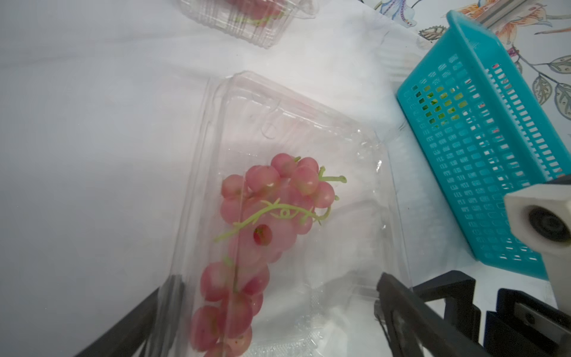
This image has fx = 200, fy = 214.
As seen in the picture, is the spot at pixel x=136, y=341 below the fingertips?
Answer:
Yes.
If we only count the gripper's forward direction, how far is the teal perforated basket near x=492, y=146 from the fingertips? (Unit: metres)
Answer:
0.163 metres.
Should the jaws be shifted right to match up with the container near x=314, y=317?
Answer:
Yes.
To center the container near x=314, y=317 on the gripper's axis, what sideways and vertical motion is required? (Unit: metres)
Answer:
0.024 metres to the right and 0.073 metres down.
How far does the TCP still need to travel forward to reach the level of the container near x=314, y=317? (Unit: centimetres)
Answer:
2.7 centimetres.
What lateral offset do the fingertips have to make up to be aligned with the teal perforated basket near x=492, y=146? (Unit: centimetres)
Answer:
24.9 centimetres to the right.
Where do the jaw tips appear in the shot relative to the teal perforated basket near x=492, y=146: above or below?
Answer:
Below.
